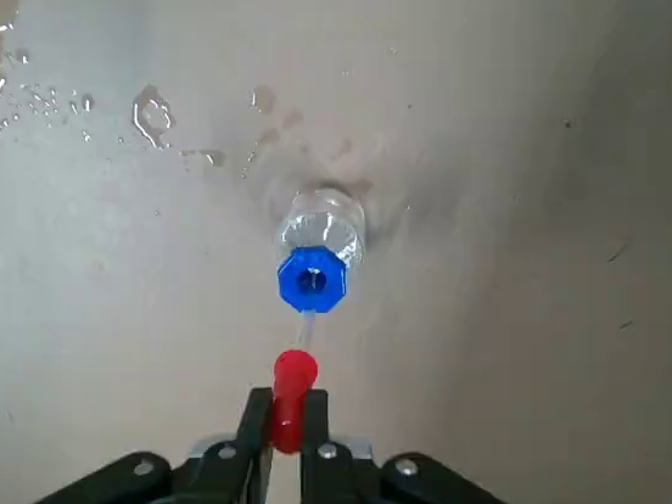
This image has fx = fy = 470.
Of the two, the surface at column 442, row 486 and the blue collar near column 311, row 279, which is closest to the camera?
The surface at column 442, row 486
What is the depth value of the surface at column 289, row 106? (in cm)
31.8 cm
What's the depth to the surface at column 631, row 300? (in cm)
35.1 cm
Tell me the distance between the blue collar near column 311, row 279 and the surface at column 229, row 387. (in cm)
19.6 cm
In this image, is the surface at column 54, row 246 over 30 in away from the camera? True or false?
False
